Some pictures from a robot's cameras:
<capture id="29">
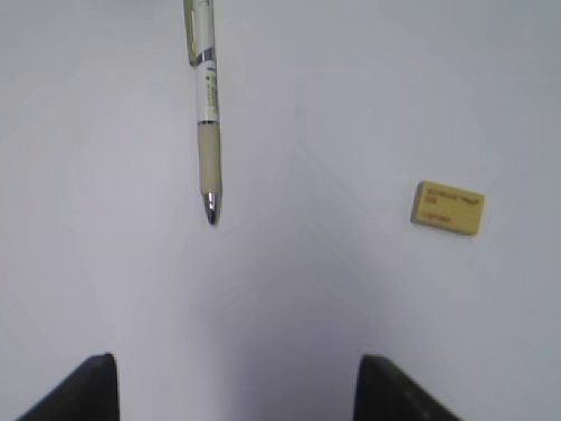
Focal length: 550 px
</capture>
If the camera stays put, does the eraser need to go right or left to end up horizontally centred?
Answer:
Left.
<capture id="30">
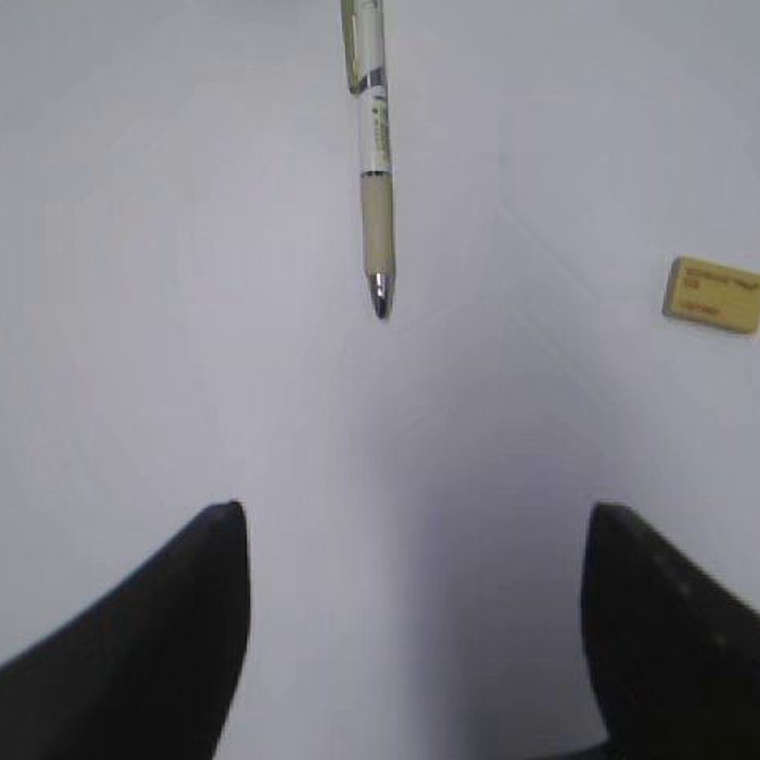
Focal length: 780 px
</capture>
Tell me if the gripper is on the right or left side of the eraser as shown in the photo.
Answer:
Left.
